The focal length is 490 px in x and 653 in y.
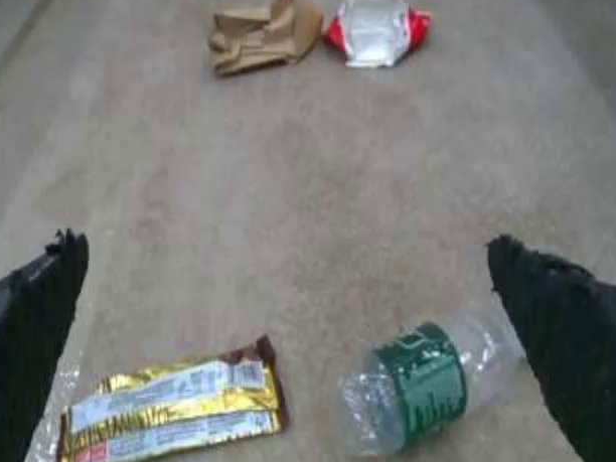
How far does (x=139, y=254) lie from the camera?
1.805ft

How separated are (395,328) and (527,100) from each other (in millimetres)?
323

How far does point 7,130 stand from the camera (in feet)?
2.46

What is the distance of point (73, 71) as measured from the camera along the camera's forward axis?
839 millimetres

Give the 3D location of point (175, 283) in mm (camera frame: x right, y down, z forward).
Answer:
(-144, 43, 518)

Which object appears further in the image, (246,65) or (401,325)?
(246,65)

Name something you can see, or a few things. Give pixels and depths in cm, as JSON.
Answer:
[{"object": "green bottle", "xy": [420, 383], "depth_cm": 35.5}, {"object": "yellow-and-black wrapper", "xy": [173, 419], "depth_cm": 40.8}, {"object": "brown paper scrap", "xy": [264, 33], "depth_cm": 74.5}, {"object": "red-and-white wrapper", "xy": [377, 28], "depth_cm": 72.6}]

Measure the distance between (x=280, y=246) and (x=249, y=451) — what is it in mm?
185

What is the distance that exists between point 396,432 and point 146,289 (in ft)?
0.96

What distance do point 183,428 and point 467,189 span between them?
35.7cm

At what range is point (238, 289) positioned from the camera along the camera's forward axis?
50.4 cm

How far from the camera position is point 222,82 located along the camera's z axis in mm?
755

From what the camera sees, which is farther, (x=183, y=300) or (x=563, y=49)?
(x=563, y=49)

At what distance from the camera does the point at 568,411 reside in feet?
0.34

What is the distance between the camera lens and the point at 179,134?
687 millimetres

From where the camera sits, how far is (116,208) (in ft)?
1.97

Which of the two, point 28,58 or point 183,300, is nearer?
point 183,300

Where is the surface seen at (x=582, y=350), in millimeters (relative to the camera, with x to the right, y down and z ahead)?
(52, 17, 99)
